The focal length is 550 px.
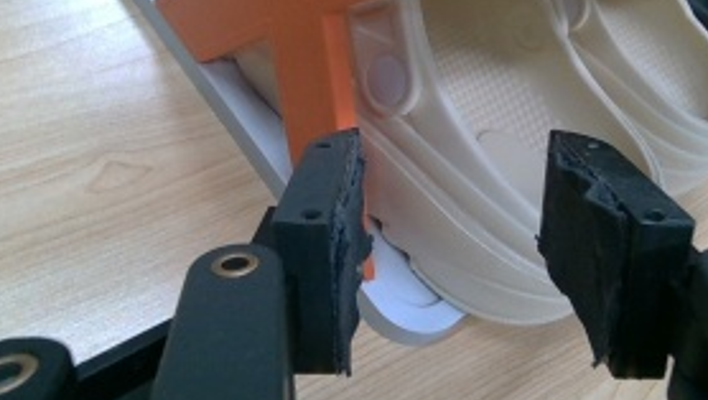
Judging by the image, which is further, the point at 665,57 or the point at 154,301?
the point at 665,57

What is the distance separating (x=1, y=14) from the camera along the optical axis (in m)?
0.223

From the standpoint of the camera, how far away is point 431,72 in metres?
0.167

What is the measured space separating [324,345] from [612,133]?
0.518 ft

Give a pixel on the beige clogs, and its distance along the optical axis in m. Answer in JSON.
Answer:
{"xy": [523, 92], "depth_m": 0.213}

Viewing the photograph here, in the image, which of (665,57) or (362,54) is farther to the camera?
(665,57)

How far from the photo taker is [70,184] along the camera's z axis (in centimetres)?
19.5

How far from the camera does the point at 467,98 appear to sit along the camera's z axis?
0.212 m

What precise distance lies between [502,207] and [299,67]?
74 mm

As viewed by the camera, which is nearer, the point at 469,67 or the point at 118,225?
the point at 118,225

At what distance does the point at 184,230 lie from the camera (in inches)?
7.77

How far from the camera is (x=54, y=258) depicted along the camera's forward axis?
0.181 m

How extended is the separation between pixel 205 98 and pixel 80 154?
51mm

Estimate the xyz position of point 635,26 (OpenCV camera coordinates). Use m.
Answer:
(0.143, -0.088, 0.264)

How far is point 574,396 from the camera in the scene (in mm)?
206

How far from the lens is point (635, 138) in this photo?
0.190 m

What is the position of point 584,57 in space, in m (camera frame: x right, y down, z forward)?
(0.098, -0.061, 0.225)

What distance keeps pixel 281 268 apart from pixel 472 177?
4.09 inches
